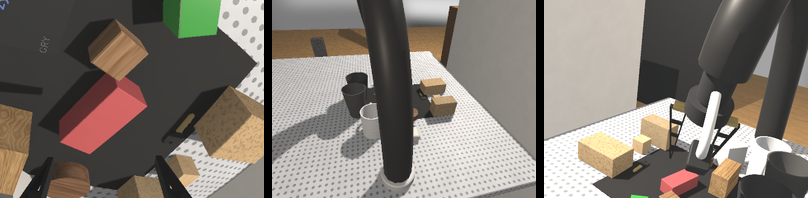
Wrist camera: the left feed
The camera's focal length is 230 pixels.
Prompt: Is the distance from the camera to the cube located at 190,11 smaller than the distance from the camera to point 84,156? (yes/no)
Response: Yes

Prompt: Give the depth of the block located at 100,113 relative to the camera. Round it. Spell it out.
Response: Seven inches

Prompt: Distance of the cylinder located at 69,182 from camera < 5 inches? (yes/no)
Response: No

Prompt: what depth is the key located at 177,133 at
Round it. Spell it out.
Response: Ten inches

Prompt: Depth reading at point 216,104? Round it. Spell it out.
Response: Nine inches

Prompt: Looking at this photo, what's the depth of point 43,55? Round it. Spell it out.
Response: Six inches

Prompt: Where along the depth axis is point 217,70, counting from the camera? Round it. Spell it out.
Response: Eight inches

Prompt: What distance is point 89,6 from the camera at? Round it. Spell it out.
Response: Six inches

